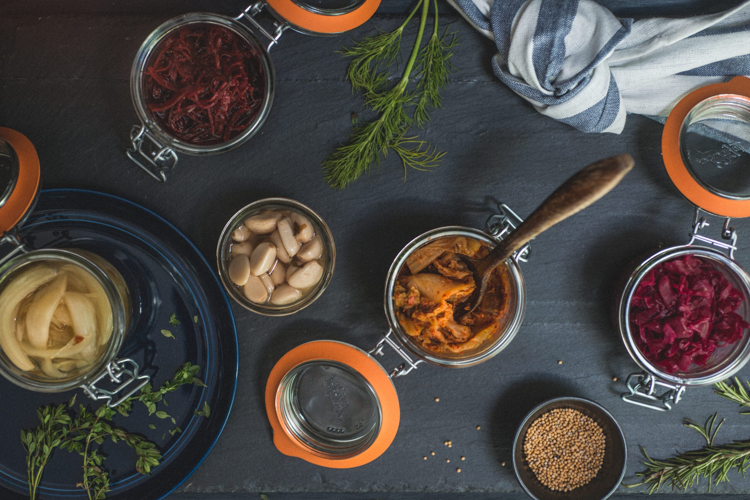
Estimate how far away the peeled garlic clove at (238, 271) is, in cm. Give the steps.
Endpoints: (239, 254), (239, 285)
Physical size ≈ 2.1 cm
Apparent size = 285 - 254 = 31 px
Focal length ≈ 1010 px
Distance = focal length · physical size / apparent size = 1010 · 2.1 / 31 = 68.4 cm
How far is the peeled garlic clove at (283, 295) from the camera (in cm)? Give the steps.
Endpoints: (269, 301), (299, 290)
Physical size ≈ 2.1 cm
Apparent size = √((299 - 269)² + (301 - 290)²) = 32 px
Distance = focal length · physical size / apparent size = 1010 · 2.1 / 32 = 66.3 cm
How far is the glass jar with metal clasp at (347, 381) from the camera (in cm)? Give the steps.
Endpoints: (283, 453), (510, 258)
Physical size ≈ 20.8 cm
Apparent size = √((510 - 283)² + (453 - 258)²) = 299 px
Distance = focal length · physical size / apparent size = 1010 · 20.8 / 299 = 70.3 cm
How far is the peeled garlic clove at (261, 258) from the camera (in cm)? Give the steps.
Endpoints: (274, 244), (251, 273)
Physical size ≈ 2.5 cm
Apparent size = √((274 - 251)² + (273 - 244)²) = 37 px
Distance = focal length · physical size / apparent size = 1010 · 2.5 / 37 = 68.2 cm
